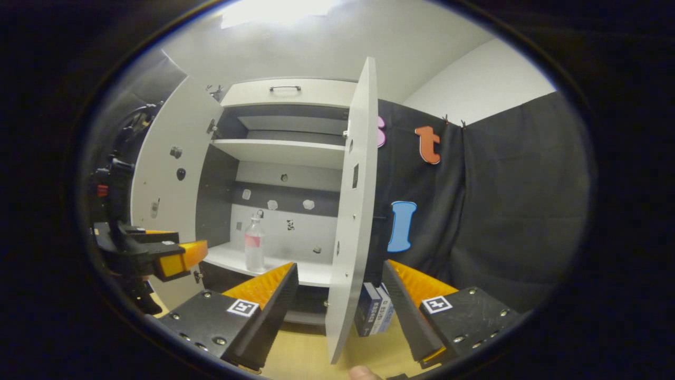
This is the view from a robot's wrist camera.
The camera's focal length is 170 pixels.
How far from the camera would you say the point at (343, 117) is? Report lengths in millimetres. 559 mm
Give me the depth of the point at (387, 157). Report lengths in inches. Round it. 32 in
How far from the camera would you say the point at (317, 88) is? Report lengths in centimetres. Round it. 50 cm
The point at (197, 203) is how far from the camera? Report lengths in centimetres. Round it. 44 cm
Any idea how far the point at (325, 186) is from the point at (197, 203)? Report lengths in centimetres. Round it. 54 cm
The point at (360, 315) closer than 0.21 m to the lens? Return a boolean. False
